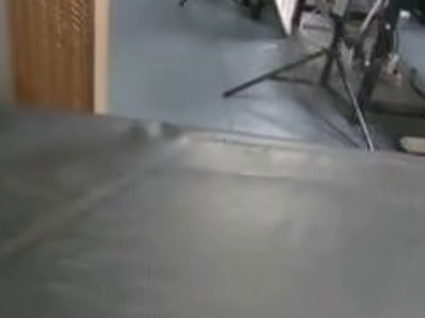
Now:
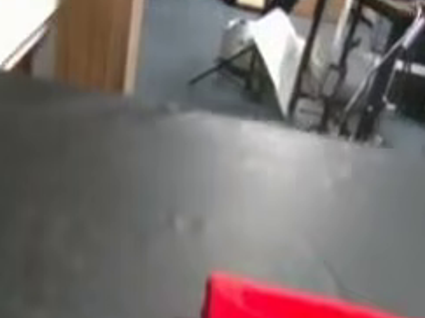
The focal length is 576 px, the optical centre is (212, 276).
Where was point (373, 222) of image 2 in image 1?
out of view
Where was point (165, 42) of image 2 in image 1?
out of view
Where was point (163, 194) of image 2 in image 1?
out of view
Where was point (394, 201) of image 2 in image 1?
out of view
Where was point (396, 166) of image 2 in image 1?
out of view
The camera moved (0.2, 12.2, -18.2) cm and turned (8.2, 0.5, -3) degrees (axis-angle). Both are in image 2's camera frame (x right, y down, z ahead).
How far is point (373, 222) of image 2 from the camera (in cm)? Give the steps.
Match in image 1: out of view, so can't triangulate
Estimated depth ~ 45.4 cm
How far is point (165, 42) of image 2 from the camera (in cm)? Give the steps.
Match in image 1: out of view, so can't triangulate
Estimated depth ~ 386.8 cm
